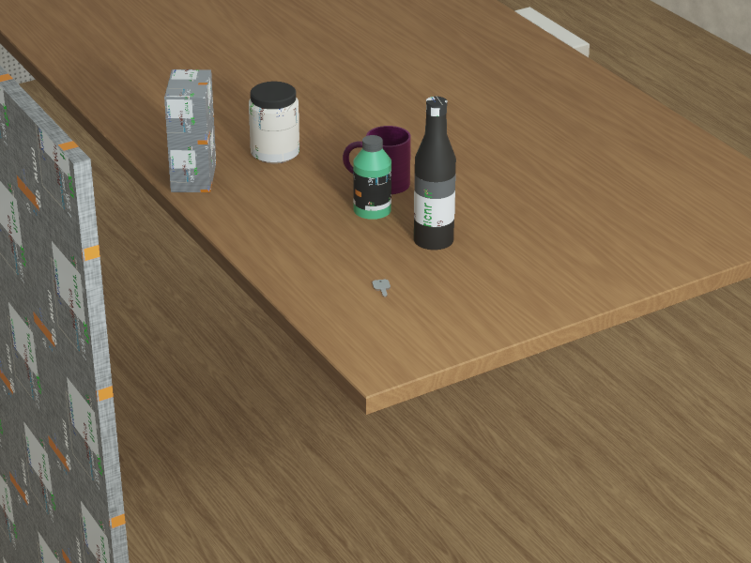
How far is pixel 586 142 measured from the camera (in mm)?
2967

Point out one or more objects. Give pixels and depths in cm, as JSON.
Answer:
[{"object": "jar", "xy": [274, 122], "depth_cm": 285.9}]

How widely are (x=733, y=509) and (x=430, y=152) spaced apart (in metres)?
1.27

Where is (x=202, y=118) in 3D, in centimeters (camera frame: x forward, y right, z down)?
(275.6, -26.3, -24.7)

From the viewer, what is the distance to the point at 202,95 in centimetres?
274.2

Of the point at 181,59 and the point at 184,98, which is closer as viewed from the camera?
the point at 184,98

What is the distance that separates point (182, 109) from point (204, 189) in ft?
0.46

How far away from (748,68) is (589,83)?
7.052 feet

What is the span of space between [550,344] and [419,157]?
0.34 metres

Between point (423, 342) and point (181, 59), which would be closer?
point (423, 342)

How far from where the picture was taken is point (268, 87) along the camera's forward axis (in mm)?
2882

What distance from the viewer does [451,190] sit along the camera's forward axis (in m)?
2.64

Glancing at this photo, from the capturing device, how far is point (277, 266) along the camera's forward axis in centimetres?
264.5

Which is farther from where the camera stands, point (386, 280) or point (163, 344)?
point (163, 344)

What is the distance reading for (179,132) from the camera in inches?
109.06

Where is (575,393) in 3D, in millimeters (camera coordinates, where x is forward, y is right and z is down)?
(3847, 425, 238)

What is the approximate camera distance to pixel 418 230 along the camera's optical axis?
268.0 cm

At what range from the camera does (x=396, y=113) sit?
305.3 cm
